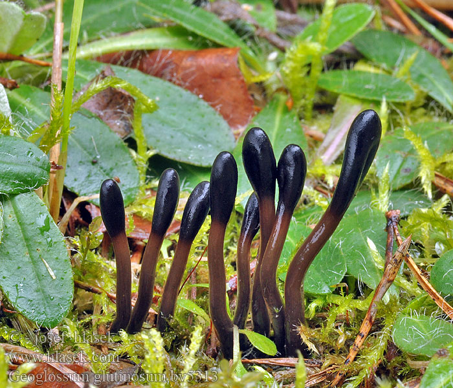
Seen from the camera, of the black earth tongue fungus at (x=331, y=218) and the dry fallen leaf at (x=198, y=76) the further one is the dry fallen leaf.
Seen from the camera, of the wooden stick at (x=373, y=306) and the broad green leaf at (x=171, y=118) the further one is the broad green leaf.
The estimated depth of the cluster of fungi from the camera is 6.1 inches.
